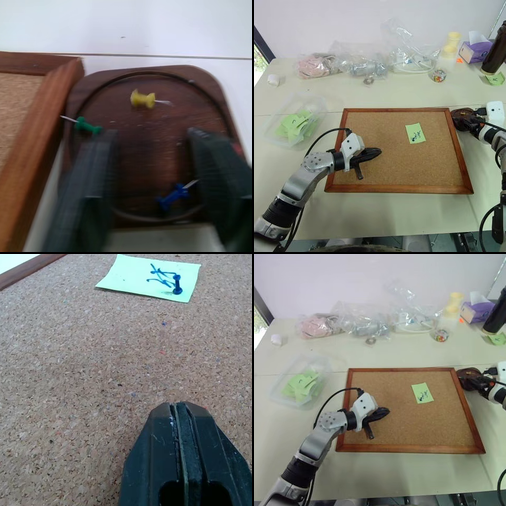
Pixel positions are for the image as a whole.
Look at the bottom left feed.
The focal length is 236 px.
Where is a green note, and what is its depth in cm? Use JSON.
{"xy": [142, 275], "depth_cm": 19.6}
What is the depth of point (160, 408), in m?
0.094
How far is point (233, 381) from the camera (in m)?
0.123
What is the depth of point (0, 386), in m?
0.119
